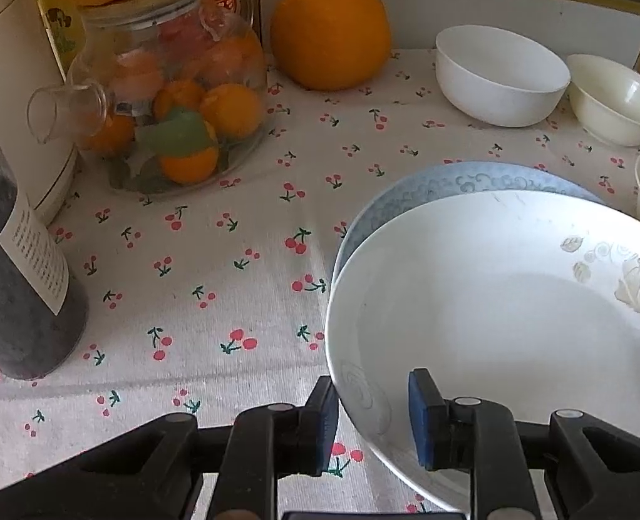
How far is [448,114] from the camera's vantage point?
34.3 centimetres

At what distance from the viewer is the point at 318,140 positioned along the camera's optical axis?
0.312 m

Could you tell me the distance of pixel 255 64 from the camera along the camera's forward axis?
0.289 meters

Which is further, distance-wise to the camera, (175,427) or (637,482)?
(175,427)

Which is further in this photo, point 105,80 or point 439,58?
point 439,58

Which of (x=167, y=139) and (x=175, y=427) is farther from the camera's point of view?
(x=167, y=139)

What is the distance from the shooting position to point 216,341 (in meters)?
0.222

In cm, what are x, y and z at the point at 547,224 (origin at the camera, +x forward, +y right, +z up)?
(20.1, 10.7, 1.7)

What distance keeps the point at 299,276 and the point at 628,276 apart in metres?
0.165

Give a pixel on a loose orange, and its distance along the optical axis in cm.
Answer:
[329,34], 31.0 cm

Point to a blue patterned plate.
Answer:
[457,183]

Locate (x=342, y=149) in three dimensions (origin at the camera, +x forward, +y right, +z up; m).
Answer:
(0.310, 0.014, 0.075)

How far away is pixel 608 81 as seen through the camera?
0.351 m

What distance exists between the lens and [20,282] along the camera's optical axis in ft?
0.575

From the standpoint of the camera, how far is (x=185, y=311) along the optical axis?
233 mm

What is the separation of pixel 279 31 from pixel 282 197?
0.150 meters

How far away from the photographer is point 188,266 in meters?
0.249

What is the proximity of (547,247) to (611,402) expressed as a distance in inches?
3.11

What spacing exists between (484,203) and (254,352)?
0.129 m
